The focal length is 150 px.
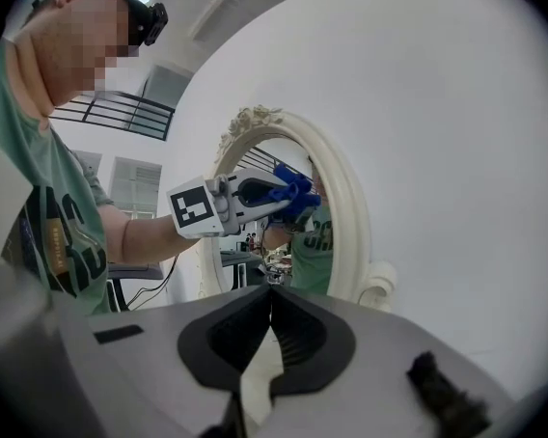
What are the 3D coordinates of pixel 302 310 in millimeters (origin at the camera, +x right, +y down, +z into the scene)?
(16, 50, 72)

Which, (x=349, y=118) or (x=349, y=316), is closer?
(x=349, y=316)

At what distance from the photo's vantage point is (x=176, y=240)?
258mm

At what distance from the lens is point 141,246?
23.5 centimetres

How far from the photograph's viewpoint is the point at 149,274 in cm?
64.2

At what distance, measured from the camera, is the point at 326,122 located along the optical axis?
227mm

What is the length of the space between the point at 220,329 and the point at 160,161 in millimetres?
2855

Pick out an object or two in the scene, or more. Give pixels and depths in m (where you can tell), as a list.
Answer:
- mirror [300,246]
- cloth [292,189]: 0.247 m

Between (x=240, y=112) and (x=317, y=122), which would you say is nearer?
(x=317, y=122)

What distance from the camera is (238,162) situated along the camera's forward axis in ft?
1.594

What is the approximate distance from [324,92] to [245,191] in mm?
262

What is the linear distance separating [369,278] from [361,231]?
6.7 cm

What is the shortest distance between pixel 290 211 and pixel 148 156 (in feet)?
9.216

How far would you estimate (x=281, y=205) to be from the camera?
0.250 meters

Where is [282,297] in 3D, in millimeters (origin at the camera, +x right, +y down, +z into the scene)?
(6, 54, 93)

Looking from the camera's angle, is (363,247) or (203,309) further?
(363,247)

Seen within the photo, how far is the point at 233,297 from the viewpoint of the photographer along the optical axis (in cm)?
8.3

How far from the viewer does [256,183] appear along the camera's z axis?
0.824 ft
